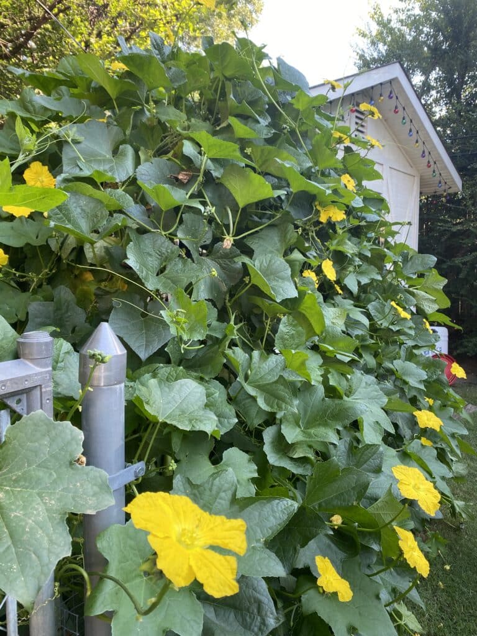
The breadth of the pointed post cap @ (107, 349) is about 6.9 cm.
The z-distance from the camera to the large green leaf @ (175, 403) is 92.8 cm.
